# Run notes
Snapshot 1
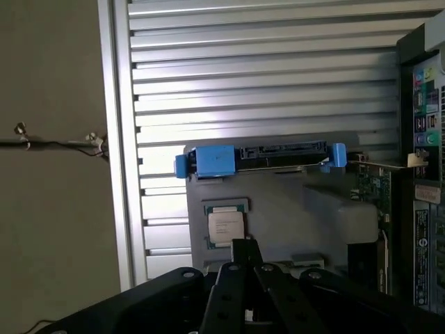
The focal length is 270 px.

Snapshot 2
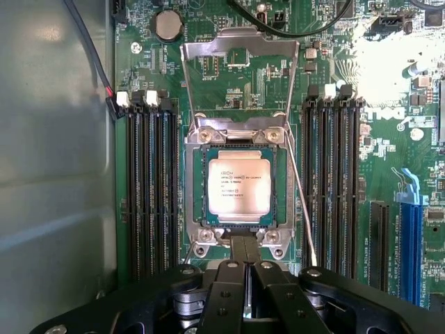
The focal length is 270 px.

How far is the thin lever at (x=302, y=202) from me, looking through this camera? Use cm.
~19.0 cm

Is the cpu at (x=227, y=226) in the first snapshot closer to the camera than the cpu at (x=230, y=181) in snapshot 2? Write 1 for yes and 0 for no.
0

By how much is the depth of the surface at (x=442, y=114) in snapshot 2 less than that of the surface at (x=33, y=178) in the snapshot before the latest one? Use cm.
100.4 cm

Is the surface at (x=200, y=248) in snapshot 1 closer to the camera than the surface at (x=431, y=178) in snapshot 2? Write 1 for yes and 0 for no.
0

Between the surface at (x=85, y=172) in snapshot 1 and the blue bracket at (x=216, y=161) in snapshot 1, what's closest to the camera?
The blue bracket at (x=216, y=161) in snapshot 1

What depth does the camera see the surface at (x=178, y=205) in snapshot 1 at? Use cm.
~34.4 cm

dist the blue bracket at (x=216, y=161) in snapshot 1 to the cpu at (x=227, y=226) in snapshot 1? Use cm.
~15.8 cm

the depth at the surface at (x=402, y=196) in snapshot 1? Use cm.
~32.3 cm

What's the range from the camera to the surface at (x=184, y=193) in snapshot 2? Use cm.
~19.9 cm

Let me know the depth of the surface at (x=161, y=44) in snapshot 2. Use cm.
~19.8 cm

